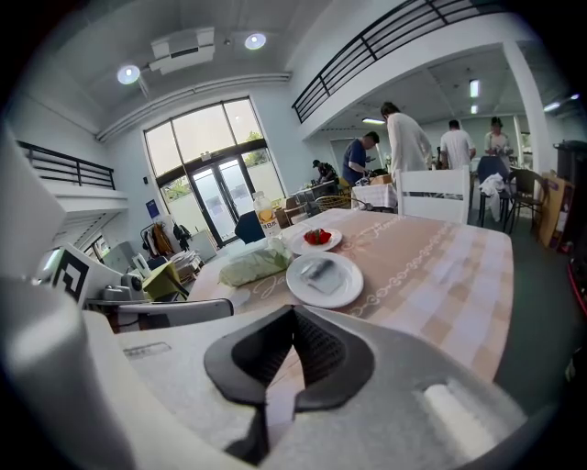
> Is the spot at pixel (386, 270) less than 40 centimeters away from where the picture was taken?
yep
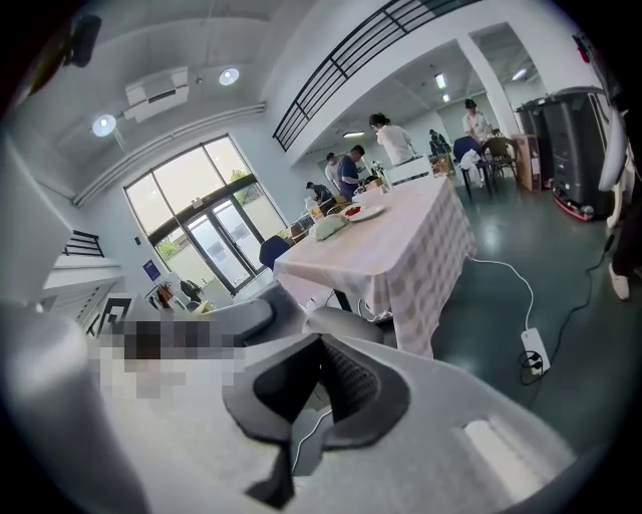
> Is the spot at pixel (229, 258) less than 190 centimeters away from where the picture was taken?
nope
